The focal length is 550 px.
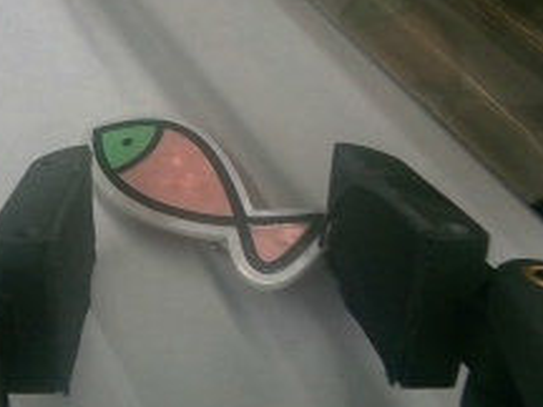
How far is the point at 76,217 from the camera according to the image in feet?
0.257

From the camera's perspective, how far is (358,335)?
0.105 metres

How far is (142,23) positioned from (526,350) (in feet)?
0.364

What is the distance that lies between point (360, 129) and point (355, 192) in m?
0.043

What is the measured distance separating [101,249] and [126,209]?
0.034ft

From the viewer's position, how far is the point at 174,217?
10.3 cm

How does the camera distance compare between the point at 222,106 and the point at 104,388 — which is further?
the point at 222,106

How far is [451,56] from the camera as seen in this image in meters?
0.139

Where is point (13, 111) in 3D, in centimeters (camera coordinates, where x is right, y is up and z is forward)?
(-5.9, 2.1, 11.8)

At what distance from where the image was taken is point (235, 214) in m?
0.097

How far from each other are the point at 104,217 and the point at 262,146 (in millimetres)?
38

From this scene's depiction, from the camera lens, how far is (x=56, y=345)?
0.068m

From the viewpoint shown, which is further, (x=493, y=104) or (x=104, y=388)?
(x=493, y=104)

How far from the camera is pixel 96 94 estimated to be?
12.3 centimetres

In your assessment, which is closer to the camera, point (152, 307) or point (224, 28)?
point (152, 307)

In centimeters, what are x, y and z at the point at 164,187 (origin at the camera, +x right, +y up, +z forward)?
(-2.0, 0.3, 10.2)

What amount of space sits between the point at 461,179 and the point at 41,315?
0.091 meters

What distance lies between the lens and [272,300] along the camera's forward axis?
0.106 meters

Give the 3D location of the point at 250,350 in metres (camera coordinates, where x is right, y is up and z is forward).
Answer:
(-0.004, -0.027, 0.101)

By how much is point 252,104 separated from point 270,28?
0.024 m

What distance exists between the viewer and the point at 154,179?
100 mm
